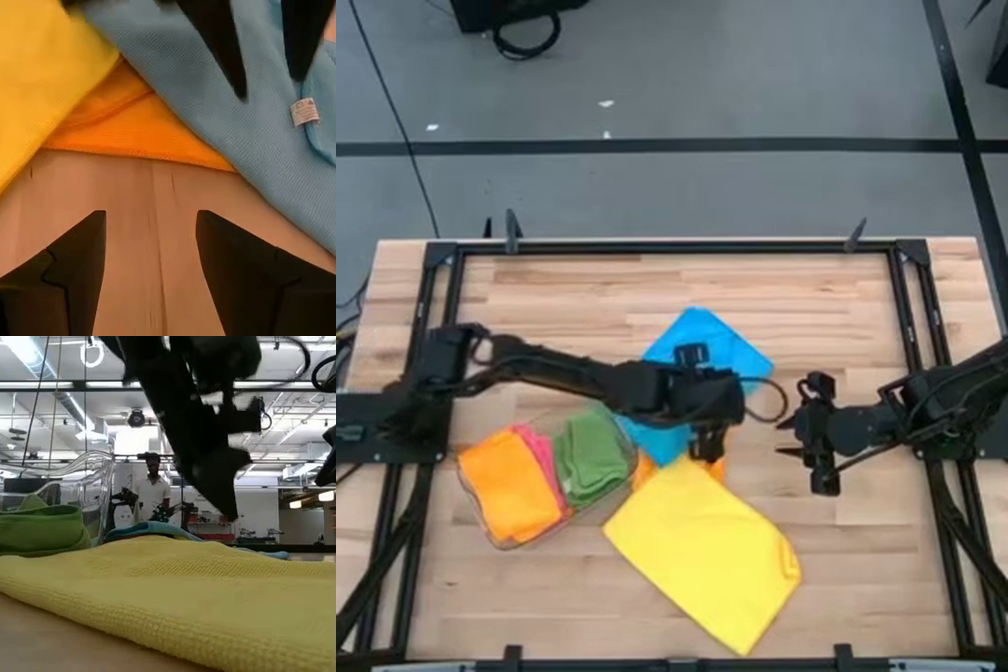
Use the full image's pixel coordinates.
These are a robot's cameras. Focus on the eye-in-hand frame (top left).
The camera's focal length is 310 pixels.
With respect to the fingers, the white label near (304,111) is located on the right.
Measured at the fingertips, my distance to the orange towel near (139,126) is 13 cm.
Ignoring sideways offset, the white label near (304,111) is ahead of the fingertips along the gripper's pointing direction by 14 cm.
